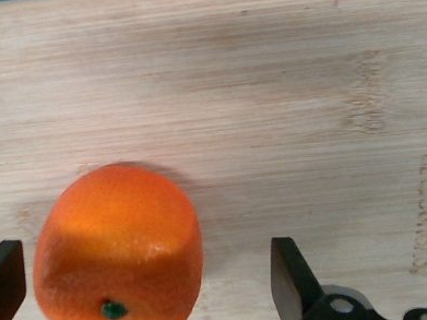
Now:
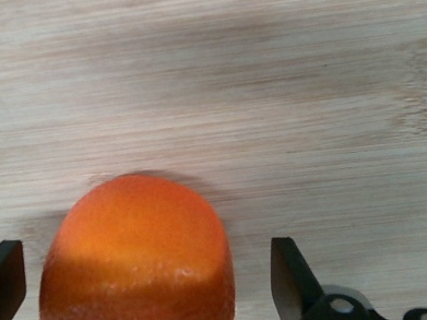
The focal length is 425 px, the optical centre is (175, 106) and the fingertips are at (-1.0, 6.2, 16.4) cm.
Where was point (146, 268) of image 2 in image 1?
[124, 243]
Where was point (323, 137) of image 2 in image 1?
[283, 134]
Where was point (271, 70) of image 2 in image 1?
[237, 75]
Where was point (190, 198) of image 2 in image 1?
[166, 186]
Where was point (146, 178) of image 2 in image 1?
[128, 168]
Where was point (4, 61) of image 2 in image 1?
[4, 64]
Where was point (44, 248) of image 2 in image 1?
[37, 229]
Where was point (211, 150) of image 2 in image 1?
[185, 144]
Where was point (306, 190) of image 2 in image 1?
[268, 180]
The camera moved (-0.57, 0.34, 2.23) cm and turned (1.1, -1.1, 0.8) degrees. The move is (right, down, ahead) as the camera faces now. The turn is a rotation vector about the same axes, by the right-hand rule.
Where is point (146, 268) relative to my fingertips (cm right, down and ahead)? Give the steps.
Match in image 1: (124, 243)
Lens distortion: small, but the parallax is too slight for a reliable depth
Depth by eye ≈ 12.5 cm
Right of the camera = (x - centre x) × depth / focal length = (146 - 175) × 12.5 / 425 = -0.9 cm
Down from the camera = (y - centre y) × depth / focal length = (268 - 106) × 12.5 / 425 = 4.8 cm
Offset = (right, down, depth) - fingertips = (-0.9, 4.8, 12.5) - (-1.0, 6.2, 16.4) = (0.1, -1.4, -3.9) cm
Between the fingers? maybe
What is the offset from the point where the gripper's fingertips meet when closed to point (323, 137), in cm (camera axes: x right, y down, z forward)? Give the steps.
Match in image 1: (283, 134)
Lens distortion: small
Without the rotation = (283, 134) rotated by (-1.1, 1.1, -0.8) degrees = (292, 141)
Shift in x = 292 - 323 = -31 px
Pixels from centre = 292 - 175 = 117 px
Depth = (focal length × move right - pixels from centre × move ahead) / shift = (425 × (-0.57) - 117 × 2.23) / (-31) = (-242.25 - 260.91) / (-31) = -503.16 / (-31) = 16.2 cm
Right of the camera = (x - centre x) × depth / focal length = (323 - 175) × 16.2 / 425 = 5.6 cm
Down from the camera = (y - centre y) × depth / focal length = (137 - 106) × 16.2 / 425 = 1.2 cm
Offset = (right, down, depth) - fingertips = (5.6, 1.2, 16.2) - (-1.0, 6.2, 16.4) = (6.6, -5.0, -0.2) cm
Between the fingers? no
